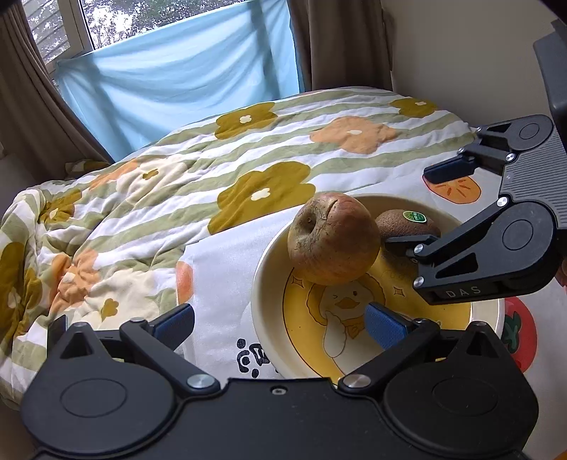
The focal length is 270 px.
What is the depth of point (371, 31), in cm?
102.2
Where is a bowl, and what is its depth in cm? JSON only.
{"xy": [263, 279], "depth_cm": 20.0}
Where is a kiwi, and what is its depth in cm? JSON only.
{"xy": [407, 225], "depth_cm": 19.5}
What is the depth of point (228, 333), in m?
0.207
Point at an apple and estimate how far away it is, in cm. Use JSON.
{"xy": [332, 238], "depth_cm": 16.7}
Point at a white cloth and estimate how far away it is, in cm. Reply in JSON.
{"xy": [219, 282], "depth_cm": 24.5}
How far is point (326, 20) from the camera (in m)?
0.953
